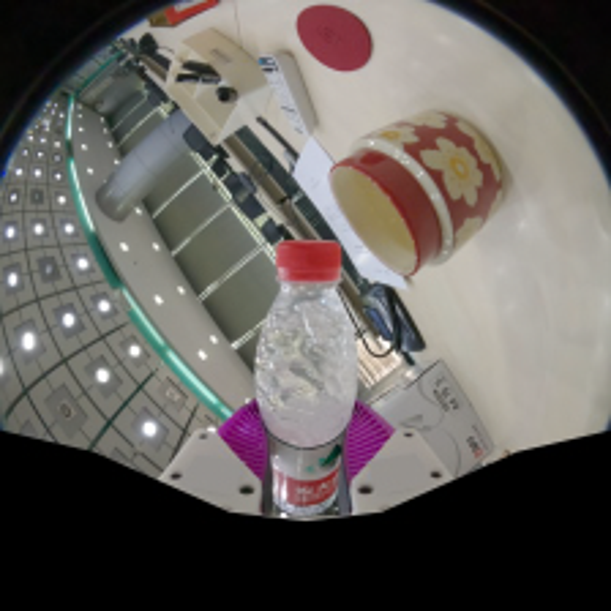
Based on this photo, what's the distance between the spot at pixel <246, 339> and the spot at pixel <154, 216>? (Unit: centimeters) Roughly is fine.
Roughly 408 centimeters.
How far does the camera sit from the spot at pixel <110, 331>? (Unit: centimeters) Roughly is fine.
Roughly 207 centimeters.
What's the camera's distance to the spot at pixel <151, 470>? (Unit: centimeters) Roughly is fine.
Roughly 139 centimeters.
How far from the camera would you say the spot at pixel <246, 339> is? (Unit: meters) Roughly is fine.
Roughly 5.25 meters.
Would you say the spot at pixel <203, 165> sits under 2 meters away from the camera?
No.
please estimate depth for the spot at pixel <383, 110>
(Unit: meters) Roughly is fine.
Roughly 0.14 meters.
